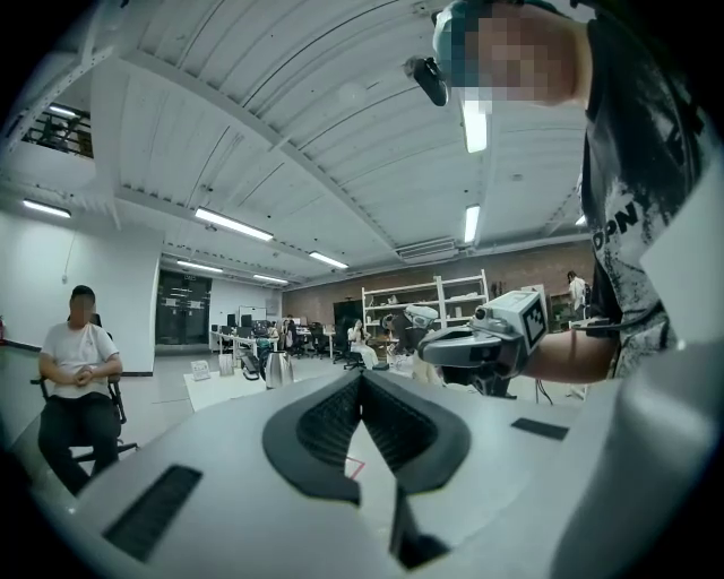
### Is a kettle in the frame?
yes

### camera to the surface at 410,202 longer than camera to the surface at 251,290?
no

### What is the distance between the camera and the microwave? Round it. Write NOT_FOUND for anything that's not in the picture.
NOT_FOUND

